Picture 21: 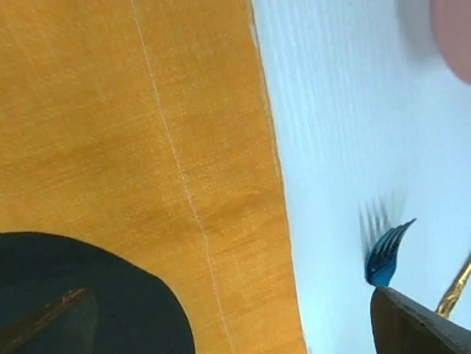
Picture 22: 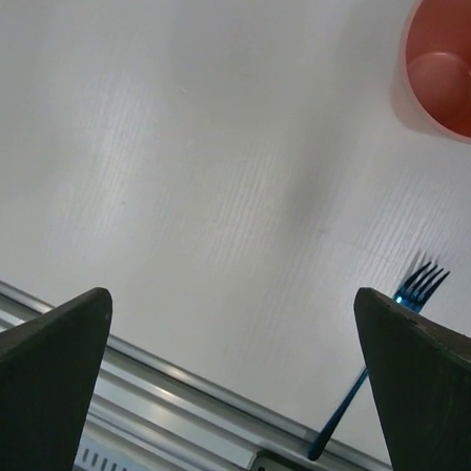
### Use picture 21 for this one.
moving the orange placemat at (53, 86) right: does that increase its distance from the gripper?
nope

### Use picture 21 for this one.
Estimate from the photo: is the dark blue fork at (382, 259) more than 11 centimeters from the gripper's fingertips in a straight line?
yep

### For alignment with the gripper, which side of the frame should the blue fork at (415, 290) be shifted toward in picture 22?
left

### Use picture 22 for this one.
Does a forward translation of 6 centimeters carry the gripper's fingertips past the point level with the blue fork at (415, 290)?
nope

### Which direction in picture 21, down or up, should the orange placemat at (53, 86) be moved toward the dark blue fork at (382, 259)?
down

